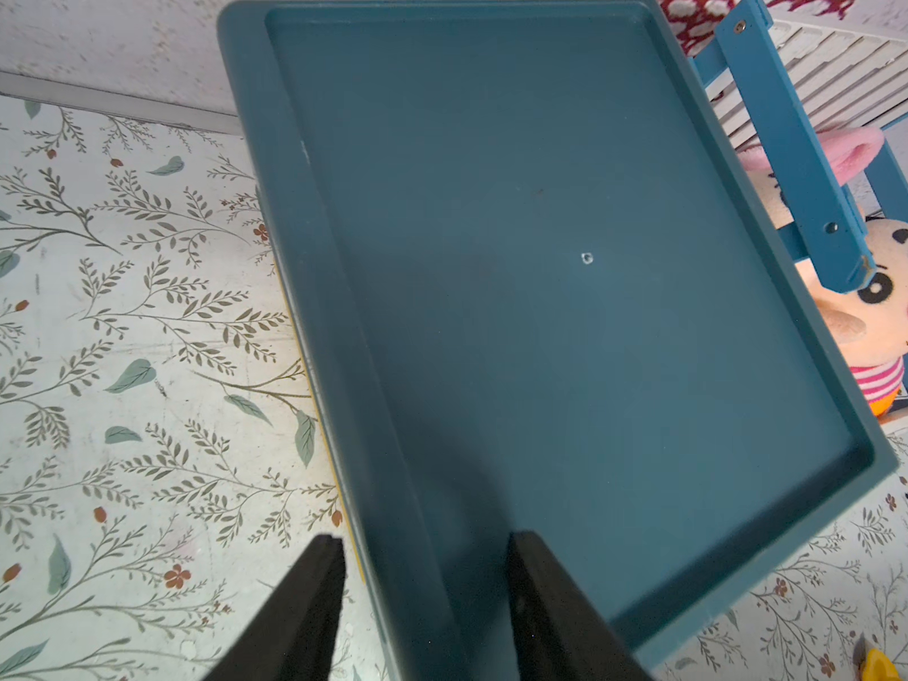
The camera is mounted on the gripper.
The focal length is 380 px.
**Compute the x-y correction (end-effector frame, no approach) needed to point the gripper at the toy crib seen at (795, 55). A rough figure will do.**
24 cm to the right, 13 cm up.

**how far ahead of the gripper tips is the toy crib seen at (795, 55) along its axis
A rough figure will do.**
About 24 cm.

